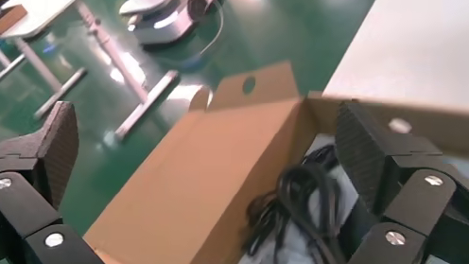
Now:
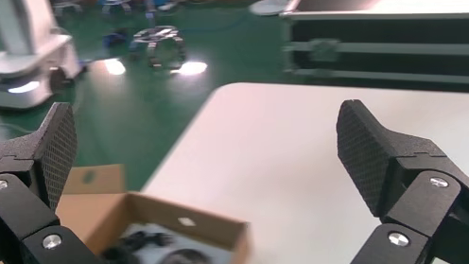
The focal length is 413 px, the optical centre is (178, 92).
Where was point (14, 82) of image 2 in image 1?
[156, 17]
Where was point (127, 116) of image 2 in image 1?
[276, 32]
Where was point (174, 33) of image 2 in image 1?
out of view
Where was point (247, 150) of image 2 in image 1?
out of view
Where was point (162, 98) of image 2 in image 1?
[313, 6]
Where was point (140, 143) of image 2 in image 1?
[295, 57]
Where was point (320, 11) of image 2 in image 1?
out of view
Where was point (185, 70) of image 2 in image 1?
out of view
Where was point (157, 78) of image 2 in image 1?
out of view
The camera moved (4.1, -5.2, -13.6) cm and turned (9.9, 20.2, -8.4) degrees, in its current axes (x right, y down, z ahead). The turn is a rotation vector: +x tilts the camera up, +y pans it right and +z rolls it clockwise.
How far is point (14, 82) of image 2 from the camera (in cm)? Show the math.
Match in image 1: (156, 17)
Lens distortion: small
With the camera's turn undone = (156, 17) rotated by (-9.9, -20.2, 8.4) degrees = (10, 73)
Parallax in y = 73 - 82 = -9 px, too small to triangulate
Estimated depth ~ 255.5 cm
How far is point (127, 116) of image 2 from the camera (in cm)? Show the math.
Match in image 1: (276, 32)
Lens distortion: small
With the camera's turn undone = (276, 32) rotated by (-9.9, -20.2, 8.4) degrees = (131, 109)
Parallax in y = 109 - 116 = -7 px, too small to triangulate
Estimated depth ~ 241.4 cm
